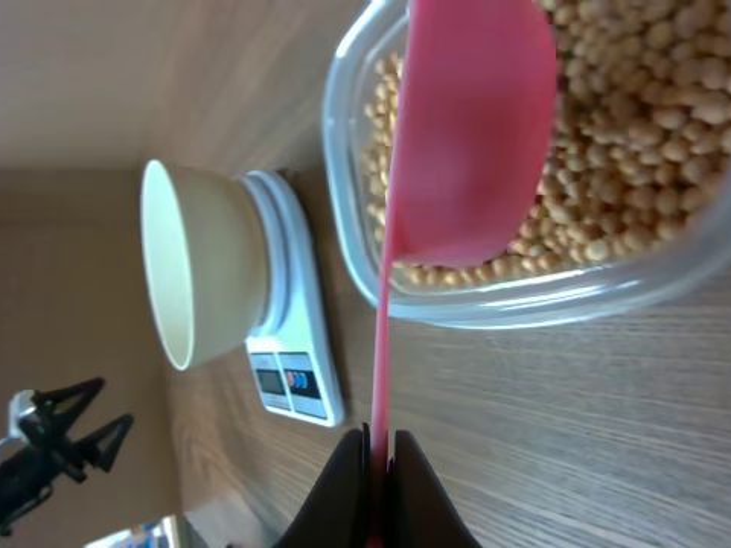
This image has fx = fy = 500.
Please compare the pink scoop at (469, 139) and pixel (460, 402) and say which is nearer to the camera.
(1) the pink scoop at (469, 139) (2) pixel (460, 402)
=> (1) the pink scoop at (469, 139)
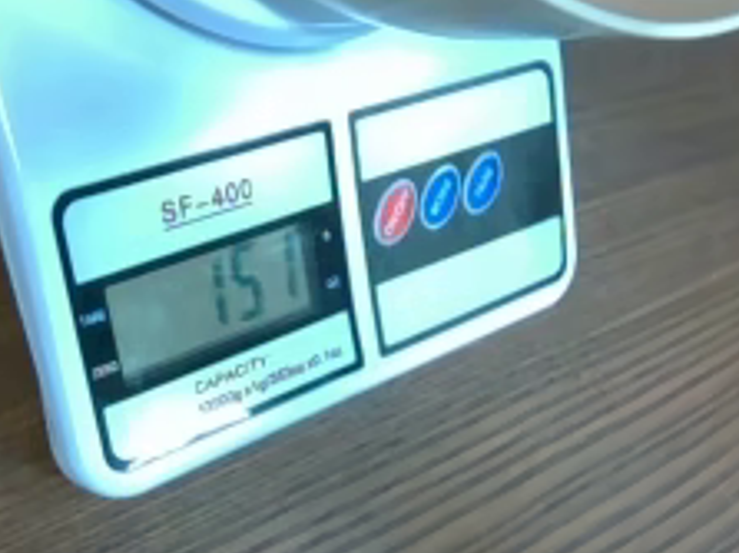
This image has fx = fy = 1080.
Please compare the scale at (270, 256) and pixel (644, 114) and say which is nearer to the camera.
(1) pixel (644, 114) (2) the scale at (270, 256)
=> (2) the scale at (270, 256)
